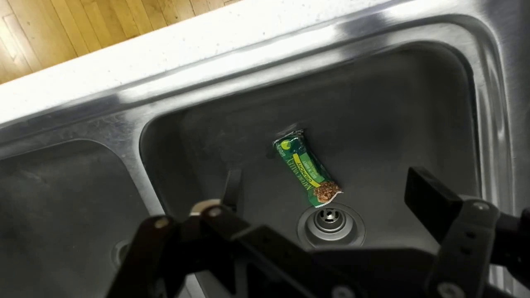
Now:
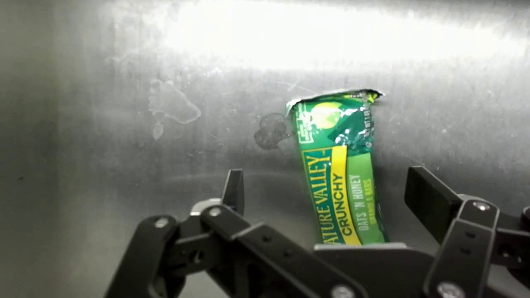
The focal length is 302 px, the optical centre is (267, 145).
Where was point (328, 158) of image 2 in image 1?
[292, 158]
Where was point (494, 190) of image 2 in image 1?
[362, 144]
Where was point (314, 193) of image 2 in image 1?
[293, 171]
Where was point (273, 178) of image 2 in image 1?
[279, 168]
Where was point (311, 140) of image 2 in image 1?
[284, 154]
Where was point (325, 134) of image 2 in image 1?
[288, 151]
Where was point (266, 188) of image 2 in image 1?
[278, 173]
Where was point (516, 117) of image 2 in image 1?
[358, 116]
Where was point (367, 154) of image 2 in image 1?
[305, 152]
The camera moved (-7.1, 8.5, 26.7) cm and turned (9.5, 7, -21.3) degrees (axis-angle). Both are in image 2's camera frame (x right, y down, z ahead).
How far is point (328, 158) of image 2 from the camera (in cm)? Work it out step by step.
Same point in image 1: (292, 158)
Lens distortion: small
With the camera's turn undone = (292, 158) rotated by (-9.5, -7, 21.3) degrees = (240, 209)
Shift in x = 240 − 328 = -88 px
Pixels from centre = 240 − 267 = -27 px
Depth = (focal length × move right − pixels from centre × move ahead) / shift = (302 × (-7.1) − (-27) × 26.7) / (-88) = (-2144.2 − (-720.9)) / (-88) = -1423.3 / (-88) = 16.2 cm
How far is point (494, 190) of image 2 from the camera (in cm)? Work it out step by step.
Same point in image 1: (362, 144)
Lens distortion: small
With the camera's turn undone = (362, 144) rotated by (-9.5, -7, 21.3) degrees = (310, 221)
Shift in x = 310 − 494 = -184 px
Pixels from centre = 310 − 267 = 43 px
Depth = (focal length × move right − pixels from centre × move ahead) / shift = (302 × (-7.1) − 43 × 26.7) / (-184) = (-2144.2 − 1148.1) / (-184) = -3292.3 / (-184) = 17.9 cm
